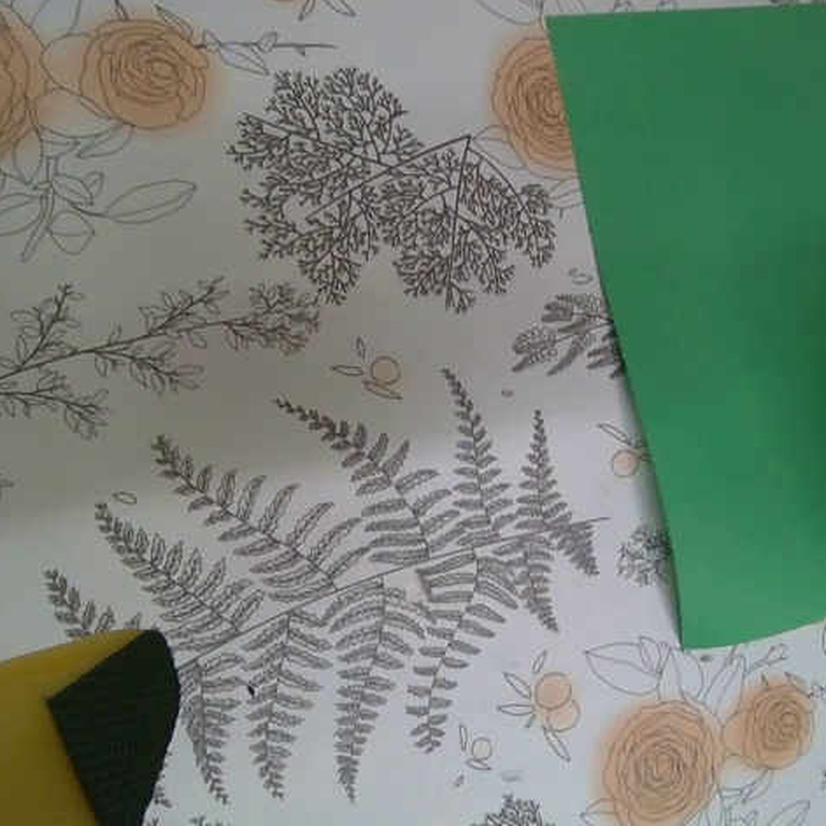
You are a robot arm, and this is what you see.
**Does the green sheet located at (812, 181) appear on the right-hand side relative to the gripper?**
yes

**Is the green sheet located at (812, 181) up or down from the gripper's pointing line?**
up

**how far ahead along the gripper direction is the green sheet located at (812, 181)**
about 6.3 in

